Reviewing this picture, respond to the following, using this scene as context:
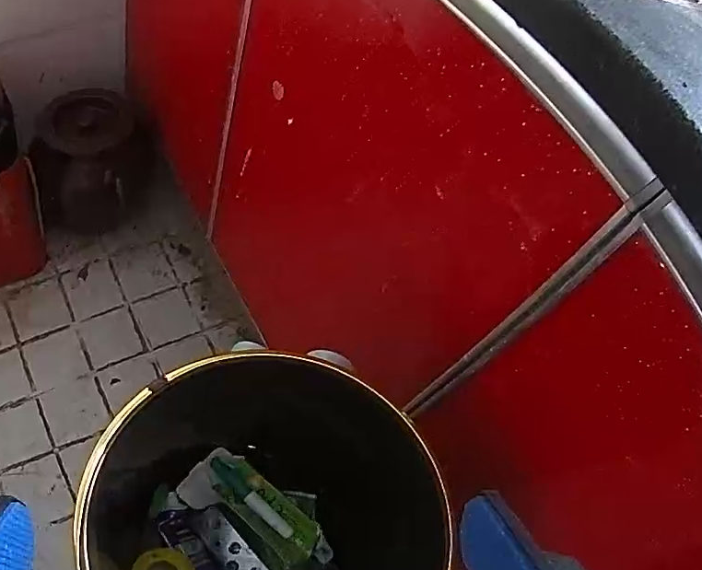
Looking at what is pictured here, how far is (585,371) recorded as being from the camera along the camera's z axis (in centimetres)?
32.6

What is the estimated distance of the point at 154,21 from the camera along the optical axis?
74.2 centimetres

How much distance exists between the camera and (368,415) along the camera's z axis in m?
0.40

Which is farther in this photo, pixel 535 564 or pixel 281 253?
pixel 281 253

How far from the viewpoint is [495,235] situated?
0.36 meters

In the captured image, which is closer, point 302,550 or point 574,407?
point 574,407

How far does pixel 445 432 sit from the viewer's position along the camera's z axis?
0.48 m

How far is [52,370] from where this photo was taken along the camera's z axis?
80.3 cm

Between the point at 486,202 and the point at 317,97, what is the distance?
7.88 inches

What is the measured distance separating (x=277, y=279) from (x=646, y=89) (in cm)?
53.6

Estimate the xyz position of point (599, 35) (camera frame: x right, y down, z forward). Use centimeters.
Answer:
(11.0, -10.7, 21.0)

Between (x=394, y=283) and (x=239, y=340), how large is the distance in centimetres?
50.9

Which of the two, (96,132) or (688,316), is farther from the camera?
(96,132)

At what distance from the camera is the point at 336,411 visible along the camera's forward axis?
1.375 feet

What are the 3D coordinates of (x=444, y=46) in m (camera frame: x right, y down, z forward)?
(0.064, -0.151, 0.335)

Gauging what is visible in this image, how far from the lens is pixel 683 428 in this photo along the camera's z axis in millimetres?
269

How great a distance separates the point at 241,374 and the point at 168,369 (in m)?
0.53
